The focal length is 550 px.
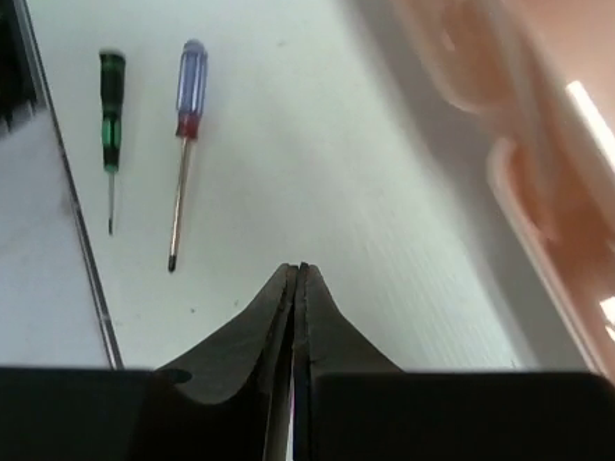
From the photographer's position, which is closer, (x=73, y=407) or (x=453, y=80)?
(x=73, y=407)

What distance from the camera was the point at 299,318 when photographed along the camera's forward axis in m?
0.106

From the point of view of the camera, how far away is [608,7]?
191mm

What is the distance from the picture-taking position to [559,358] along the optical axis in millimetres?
294

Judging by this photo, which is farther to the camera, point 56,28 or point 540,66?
point 56,28

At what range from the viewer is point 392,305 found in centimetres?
33.3

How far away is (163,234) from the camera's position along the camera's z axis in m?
0.404

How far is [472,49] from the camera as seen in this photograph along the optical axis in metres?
0.237

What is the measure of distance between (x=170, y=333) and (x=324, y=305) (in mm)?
298

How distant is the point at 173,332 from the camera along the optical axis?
0.387 meters

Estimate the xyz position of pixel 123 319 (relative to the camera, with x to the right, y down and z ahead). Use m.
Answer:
(-0.135, 0.065, 0.405)

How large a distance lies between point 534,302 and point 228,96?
25.4cm

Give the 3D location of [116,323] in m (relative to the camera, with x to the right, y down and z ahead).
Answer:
(-0.141, 0.069, 0.406)

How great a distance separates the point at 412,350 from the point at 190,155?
0.698 ft

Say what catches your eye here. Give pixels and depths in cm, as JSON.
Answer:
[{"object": "toolbox wall", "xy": [530, 127], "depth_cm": 19.5}]

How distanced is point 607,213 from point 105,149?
36.5cm

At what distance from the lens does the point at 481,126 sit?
330 millimetres

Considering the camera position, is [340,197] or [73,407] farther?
[340,197]
